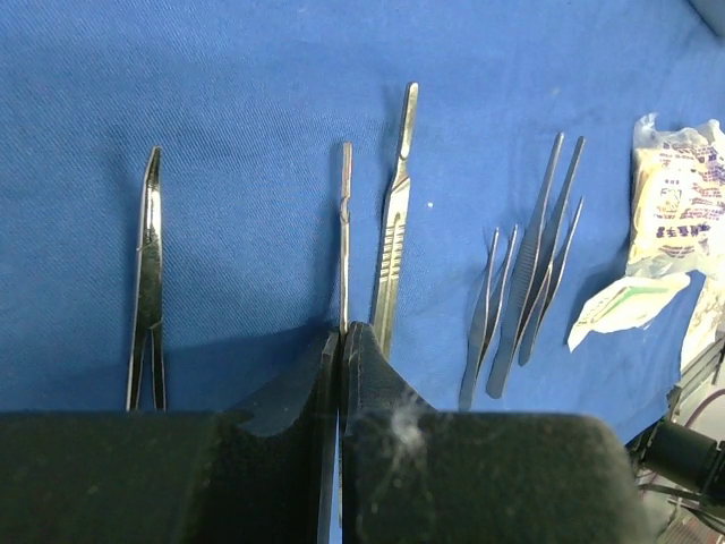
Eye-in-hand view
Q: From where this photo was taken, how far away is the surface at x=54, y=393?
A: 102 mm
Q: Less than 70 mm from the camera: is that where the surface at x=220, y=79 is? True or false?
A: false
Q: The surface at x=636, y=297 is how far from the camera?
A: 300 mm
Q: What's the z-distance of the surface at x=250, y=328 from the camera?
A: 132 mm
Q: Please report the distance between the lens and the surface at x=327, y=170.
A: 137 mm
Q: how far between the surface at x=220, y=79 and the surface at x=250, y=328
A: 68 mm
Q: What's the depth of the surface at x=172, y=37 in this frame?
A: 101 mm
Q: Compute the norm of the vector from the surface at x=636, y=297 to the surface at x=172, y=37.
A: 311 mm
